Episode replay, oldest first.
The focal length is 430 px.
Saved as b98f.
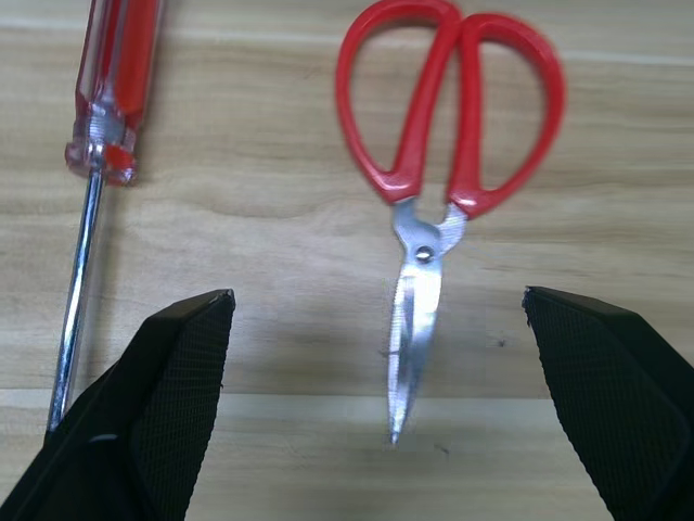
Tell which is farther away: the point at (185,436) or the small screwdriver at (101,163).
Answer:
The small screwdriver at (101,163)
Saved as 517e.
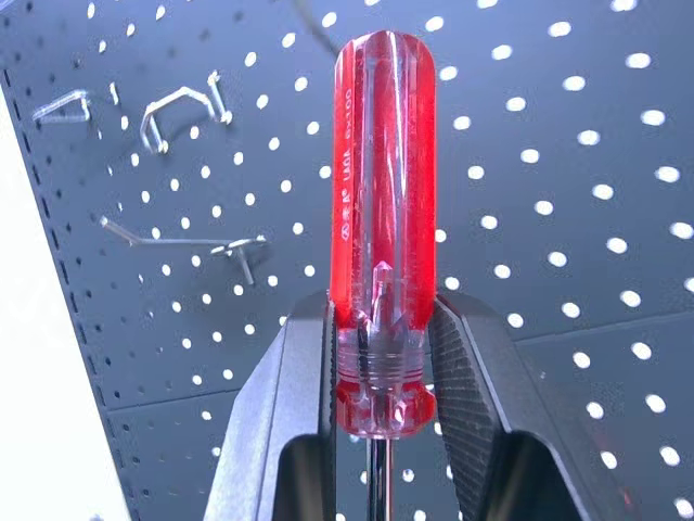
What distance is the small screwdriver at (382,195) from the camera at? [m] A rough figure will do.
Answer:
About 0.09m
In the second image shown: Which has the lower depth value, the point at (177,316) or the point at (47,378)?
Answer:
The point at (177,316)
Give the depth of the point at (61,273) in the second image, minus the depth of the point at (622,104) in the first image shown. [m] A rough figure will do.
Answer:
0.15m
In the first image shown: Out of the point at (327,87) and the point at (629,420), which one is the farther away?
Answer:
The point at (327,87)
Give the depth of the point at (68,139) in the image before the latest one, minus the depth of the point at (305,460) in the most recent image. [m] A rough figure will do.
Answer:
0.09m
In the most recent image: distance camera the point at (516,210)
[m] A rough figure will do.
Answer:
About 0.19m
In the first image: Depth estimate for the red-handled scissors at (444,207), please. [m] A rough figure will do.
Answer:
About 0.16m
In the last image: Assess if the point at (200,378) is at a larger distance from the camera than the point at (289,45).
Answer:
Yes
